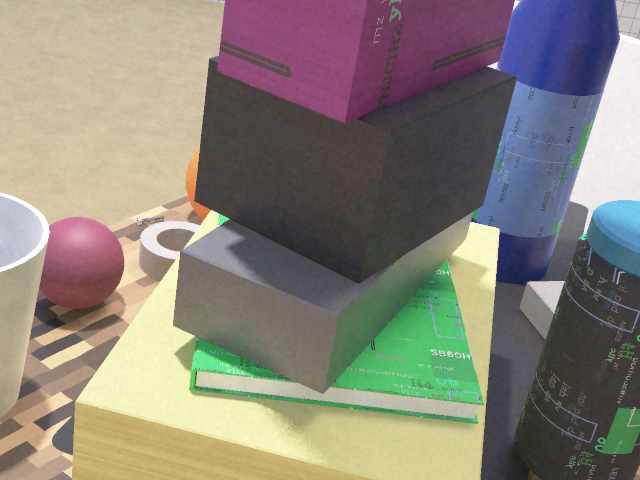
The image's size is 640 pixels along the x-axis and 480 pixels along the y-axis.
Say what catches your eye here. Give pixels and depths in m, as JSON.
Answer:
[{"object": "box", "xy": [350, 168], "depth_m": 0.387}]

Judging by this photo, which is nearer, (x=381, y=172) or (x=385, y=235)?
(x=381, y=172)

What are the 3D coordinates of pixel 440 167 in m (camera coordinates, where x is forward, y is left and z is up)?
(0.425, -0.053, 0.032)

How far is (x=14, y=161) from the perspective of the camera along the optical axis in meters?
2.18

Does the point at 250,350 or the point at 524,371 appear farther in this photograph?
the point at 524,371

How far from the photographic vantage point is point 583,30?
0.63 metres

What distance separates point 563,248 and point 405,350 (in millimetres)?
380

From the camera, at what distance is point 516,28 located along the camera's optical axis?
2.126ft

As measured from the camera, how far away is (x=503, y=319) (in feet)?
2.20

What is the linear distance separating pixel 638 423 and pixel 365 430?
170 millimetres

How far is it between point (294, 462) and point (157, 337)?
95 mm

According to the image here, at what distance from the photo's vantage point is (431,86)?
41.9 centimetres

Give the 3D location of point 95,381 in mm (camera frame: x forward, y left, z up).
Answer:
(402, 94, -59)

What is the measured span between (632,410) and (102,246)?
1.028ft

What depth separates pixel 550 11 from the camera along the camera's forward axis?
0.63 m

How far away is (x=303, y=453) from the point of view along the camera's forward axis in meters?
0.38

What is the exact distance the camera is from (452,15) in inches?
16.07

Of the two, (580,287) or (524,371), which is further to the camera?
(524,371)
